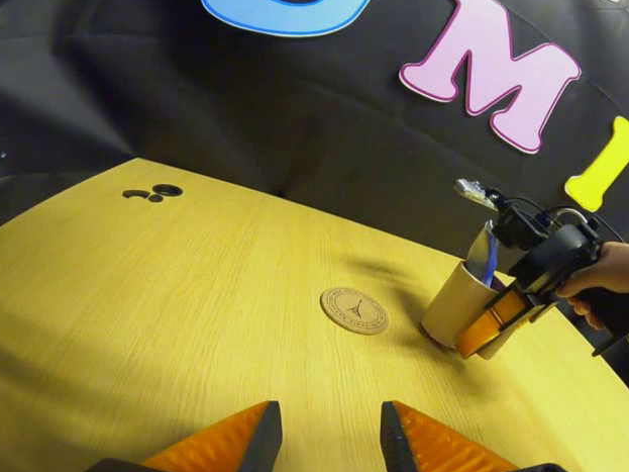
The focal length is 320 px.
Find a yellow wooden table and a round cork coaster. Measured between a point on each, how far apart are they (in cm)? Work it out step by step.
Yellow wooden table: at (147, 296), depth ≈ 27.7 cm
Round cork coaster: at (354, 310), depth ≈ 39.5 cm
Difference in the image plane ≈ 21.0 cm
Depth difference = 39.5 − 27.7 = 11.8 cm
Straight-line distance = √(difference in the image plane² + depth difference²) = √(21.0² + 11.8²) = 24.1 cm
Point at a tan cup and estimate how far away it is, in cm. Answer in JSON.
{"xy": [455, 301], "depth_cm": 37.9}
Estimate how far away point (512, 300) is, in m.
0.309
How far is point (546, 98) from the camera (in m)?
0.491
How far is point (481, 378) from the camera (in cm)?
36.0
